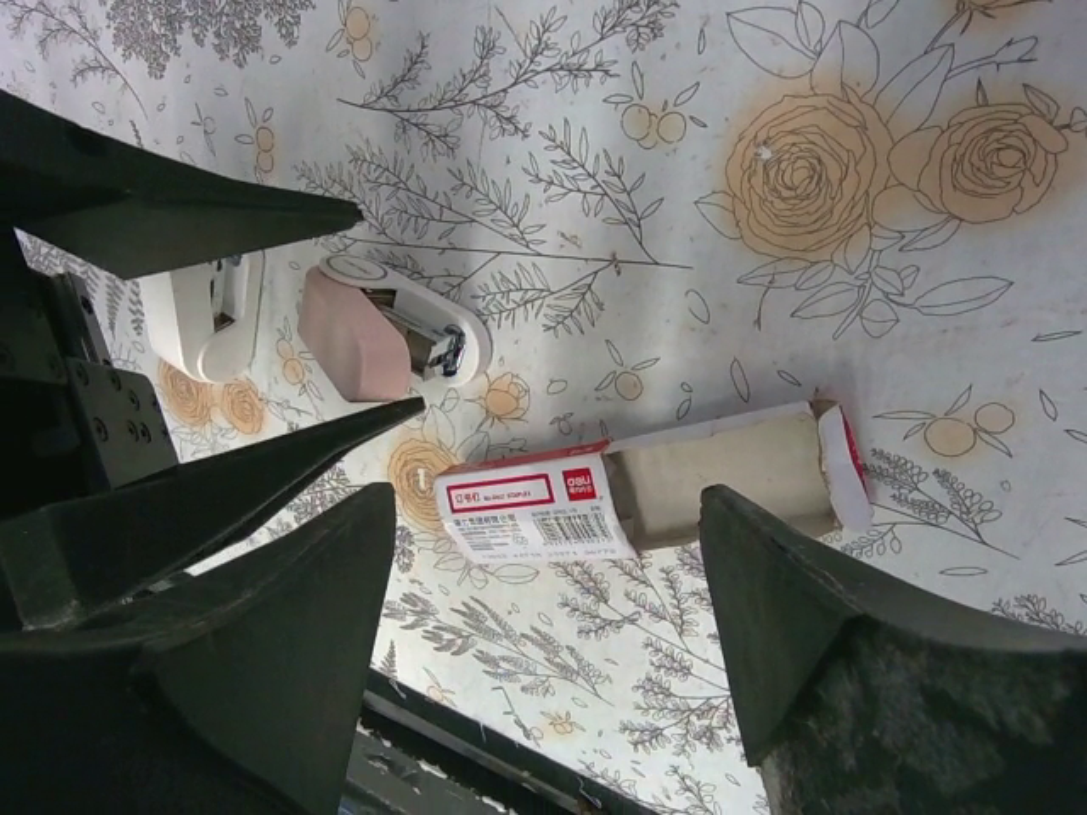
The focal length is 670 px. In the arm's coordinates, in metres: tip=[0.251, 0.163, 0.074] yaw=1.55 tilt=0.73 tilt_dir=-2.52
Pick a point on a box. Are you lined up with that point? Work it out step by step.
Box: pixel (605, 500)
Where the gripper would land, going straight down: (656, 413)
Error right in the picture ≈ -0.009 m
Error up in the picture ≈ -0.022 m
Picture right, in the arm's axes = (cos(yaw), sin(yaw)) = (cos(1.55), sin(1.55)) = (0.021, 1.000)
Picture up, in the arm's axes = (-sin(yaw), cos(yaw)) = (-1.000, 0.021)
Move = error right × picture right + error up × picture up = -0.009 × (0.021, 1.000) + (-0.022) × (-1.000, 0.021) = (0.022, -0.009) m
New position = tip + move = (0.251, 0.163) + (0.022, -0.009) = (0.273, 0.154) m
Distance to move = √(0.022² + (-0.009)²) = 0.024 m
Lined up (within 0.02 m)? 0.024 ≥ 0.02, so no
